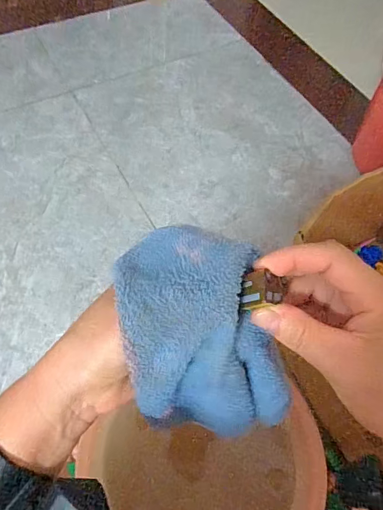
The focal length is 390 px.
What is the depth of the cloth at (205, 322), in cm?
24.5
